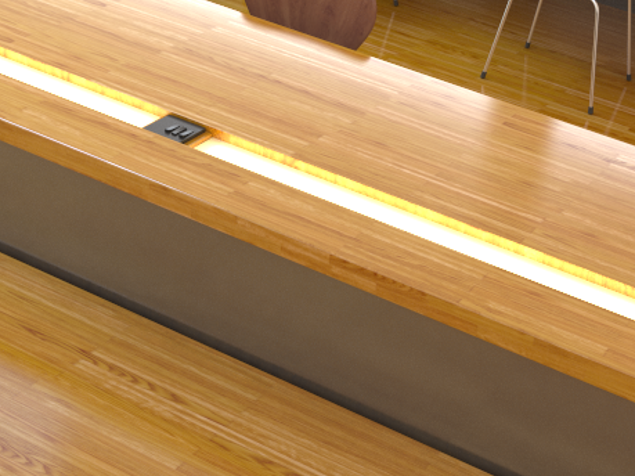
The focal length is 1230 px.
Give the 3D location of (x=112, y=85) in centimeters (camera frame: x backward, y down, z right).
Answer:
(-259, -31, -41)

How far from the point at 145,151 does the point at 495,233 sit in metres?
0.68

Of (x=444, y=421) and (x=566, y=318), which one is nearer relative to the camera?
(x=566, y=318)

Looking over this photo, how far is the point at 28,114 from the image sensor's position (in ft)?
8.07

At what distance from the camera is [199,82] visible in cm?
264

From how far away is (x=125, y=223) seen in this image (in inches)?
93.8

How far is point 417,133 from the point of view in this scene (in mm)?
2508

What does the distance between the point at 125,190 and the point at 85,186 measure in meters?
0.11

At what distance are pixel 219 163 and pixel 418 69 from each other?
6.71 ft

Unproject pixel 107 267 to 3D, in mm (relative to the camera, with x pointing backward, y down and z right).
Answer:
(-2468, 60, -408)

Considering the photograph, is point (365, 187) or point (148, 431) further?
point (365, 187)

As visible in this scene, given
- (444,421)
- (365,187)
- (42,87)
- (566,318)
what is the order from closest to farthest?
(566,318) → (444,421) → (365,187) → (42,87)

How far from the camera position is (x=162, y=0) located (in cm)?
300

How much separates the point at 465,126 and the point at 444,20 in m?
2.22

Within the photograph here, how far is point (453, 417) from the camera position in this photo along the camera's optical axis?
2.12 m

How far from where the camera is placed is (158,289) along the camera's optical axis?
95.0 inches

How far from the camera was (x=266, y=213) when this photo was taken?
220 cm

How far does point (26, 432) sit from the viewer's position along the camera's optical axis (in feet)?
7.04

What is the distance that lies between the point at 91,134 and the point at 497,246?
0.80 m

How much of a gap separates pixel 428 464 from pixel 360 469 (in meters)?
0.12

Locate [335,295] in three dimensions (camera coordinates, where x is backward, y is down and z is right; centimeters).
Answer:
(-216, 10, 3)

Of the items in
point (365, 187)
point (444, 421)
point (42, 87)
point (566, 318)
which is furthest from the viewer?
point (42, 87)
